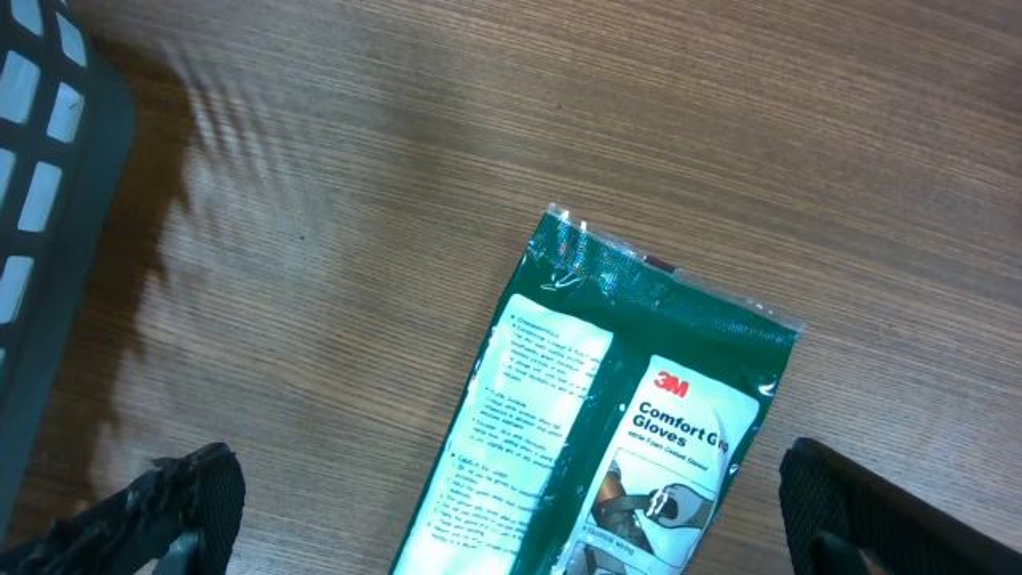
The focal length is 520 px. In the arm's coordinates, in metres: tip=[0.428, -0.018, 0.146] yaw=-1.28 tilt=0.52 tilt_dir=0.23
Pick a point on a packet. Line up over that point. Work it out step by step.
Packet: at (629, 368)
Going straight down, the gripper lands at: (498, 381)
Gap right in the image ≈ 0.061 m
Gap up in the image ≈ 0.007 m
Image right, in the arm's axes = (cos(yaw), sin(yaw)) = (cos(-1.28), sin(-1.28)) = (0.287, -0.958)
Image up, in the arm's axes = (-sin(yaw), cos(yaw)) = (0.958, 0.287)
Move = gap right × image right + gap up × image up = 0.061 × (0.287, -0.958) + 0.007 × (0.958, 0.287) = (0.024, -0.056) m
Target = tip + move = (0.428, -0.018) + (0.024, -0.056) = (0.452, -0.074) m
Distance to move = √(0.024² + (-0.056)²) = 0.061 m
Lined up before the move (within 0.02 m)? 0.061 ≥ 0.02, so no
